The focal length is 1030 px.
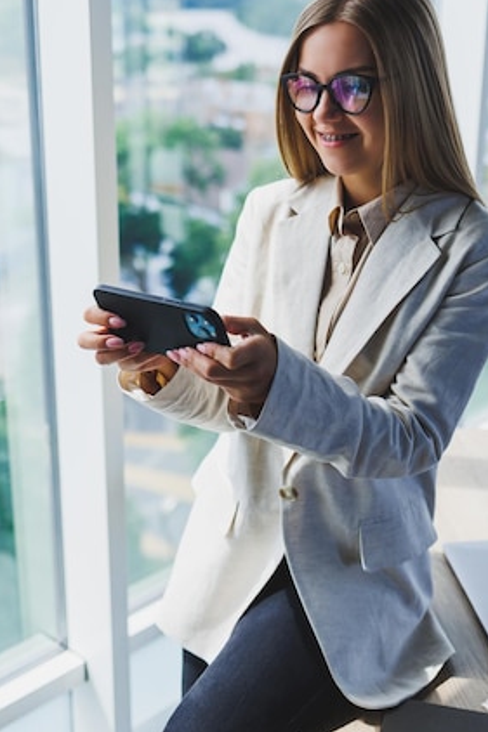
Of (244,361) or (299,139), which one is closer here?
(244,361)

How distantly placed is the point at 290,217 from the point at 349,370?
290 millimetres

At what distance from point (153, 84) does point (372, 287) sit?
3.15 ft

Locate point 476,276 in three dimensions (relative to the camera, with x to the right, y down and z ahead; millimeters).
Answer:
(338, -130, 1481)

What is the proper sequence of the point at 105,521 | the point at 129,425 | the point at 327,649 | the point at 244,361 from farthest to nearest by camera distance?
the point at 129,425 > the point at 105,521 > the point at 327,649 > the point at 244,361

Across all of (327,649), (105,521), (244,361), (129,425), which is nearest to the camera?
(244,361)

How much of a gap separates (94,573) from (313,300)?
820 mm

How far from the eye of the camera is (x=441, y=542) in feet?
6.85

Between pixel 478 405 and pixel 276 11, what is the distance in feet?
5.47

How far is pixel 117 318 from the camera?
4.74ft

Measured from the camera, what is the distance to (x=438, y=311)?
1.49m

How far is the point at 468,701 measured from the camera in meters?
1.59

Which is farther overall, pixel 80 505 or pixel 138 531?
pixel 138 531

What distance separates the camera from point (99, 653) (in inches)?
84.2

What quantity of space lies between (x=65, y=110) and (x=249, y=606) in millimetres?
894

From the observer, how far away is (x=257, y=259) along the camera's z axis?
1.67 m

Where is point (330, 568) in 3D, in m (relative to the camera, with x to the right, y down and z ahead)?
(0.13, 0.30, 1.52)

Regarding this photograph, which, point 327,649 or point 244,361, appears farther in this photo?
point 327,649

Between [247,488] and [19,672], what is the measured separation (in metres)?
0.86

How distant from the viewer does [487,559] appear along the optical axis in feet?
6.48

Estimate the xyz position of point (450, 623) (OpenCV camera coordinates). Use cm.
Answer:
(36, 45, 181)

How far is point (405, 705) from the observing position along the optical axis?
155 centimetres

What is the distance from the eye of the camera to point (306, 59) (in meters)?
1.48
